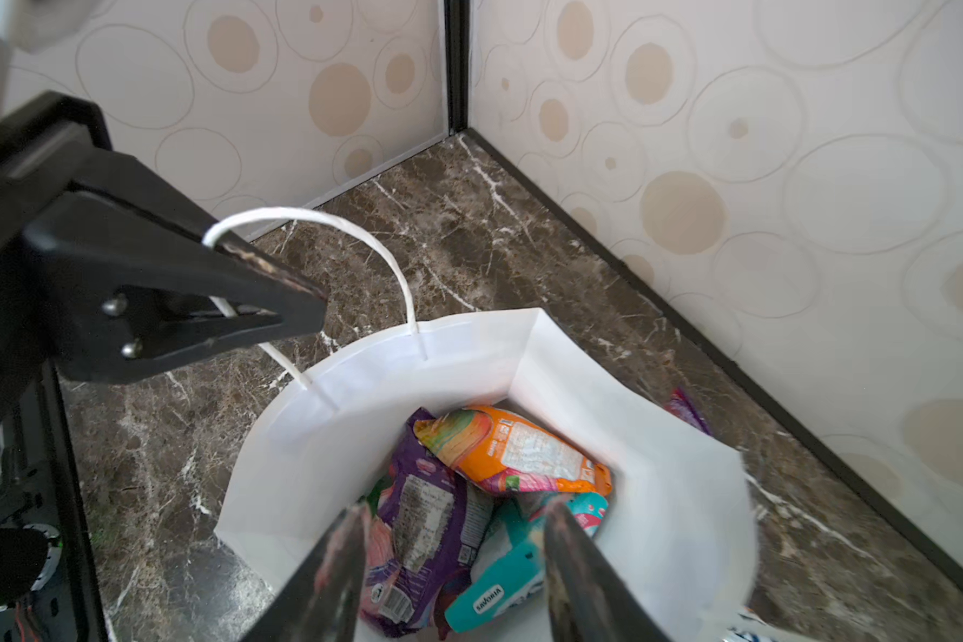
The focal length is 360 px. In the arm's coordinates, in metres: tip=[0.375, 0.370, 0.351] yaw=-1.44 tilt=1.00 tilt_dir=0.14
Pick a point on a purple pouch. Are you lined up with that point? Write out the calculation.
Purple pouch: at (430, 509)
Going straight down, the gripper lands at: (457, 540)
Offset right in the picture: about -0.022 m
Offset up in the picture: about 0.020 m
Picture right, in the arm's axes = (cos(yaw), sin(yaw)) = (cos(-1.44), sin(-1.44)) = (0.130, -0.991)
Picture up, in the arm's axes = (-sin(yaw), cos(yaw)) = (0.991, 0.130)
Move = offset right * picture right + offset up * picture up = -0.022 * (0.130, -0.991) + 0.020 * (0.991, 0.130) = (0.017, 0.024) m
Goal = tip + move = (0.375, 0.370) + (0.017, 0.024) = (0.392, 0.394) m
Length of the move = sqrt(0.017^2 + 0.024^2) = 0.029 m
Lined up (within 0.02 m)? 0.029 >= 0.02, so no
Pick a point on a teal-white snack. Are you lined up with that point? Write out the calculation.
Teal-white snack: at (509, 563)
Going straight down, the gripper lands at: (457, 540)
Offset right in the picture: about 0.037 m
Offset up in the picture: about -0.014 m
Picture right, in the arm's axes = (cos(yaw), sin(yaw)) = (cos(-1.44), sin(-1.44)) = (0.130, -0.991)
Picture up, in the arm's axes = (-sin(yaw), cos(yaw)) = (0.991, 0.130)
Move = offset right * picture right + offset up * picture up = 0.037 * (0.130, -0.991) + (-0.014) * (0.991, 0.130) = (-0.009, -0.038) m
Goal = tip + move = (0.375, 0.370) + (-0.009, -0.038) = (0.366, 0.332) m
Length of the move = sqrt((-0.009)^2 + (-0.038)^2) = 0.039 m
Lined up (within 0.02 m)? 0.039 >= 0.02, so no
